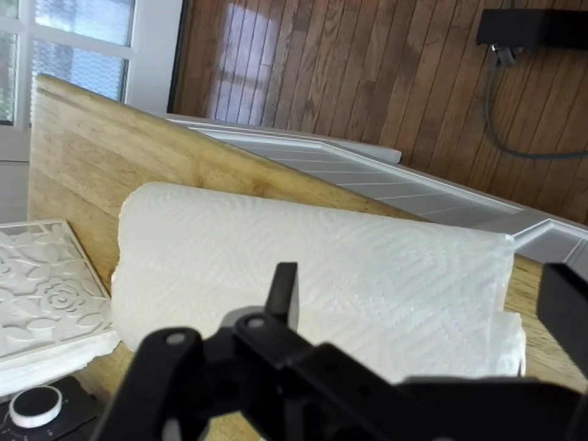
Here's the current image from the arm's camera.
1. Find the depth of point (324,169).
I'd say 0.670 meters.
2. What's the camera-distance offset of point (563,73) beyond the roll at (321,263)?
That's about 0.823 meters.
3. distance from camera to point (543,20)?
Point (543,20) sits about 0.957 meters away.
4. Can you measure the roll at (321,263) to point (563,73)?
I'd say 1.125 meters.
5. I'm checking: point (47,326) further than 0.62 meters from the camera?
Nope.
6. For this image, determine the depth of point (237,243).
0.285 meters from the camera.
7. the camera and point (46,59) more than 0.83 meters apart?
Yep.
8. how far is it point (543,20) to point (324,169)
That's roughly 0.691 meters.
